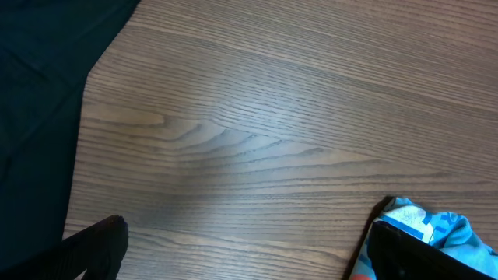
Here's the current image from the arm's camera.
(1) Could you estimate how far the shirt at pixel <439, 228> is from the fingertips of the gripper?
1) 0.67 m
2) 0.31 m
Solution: 2) 0.31 m
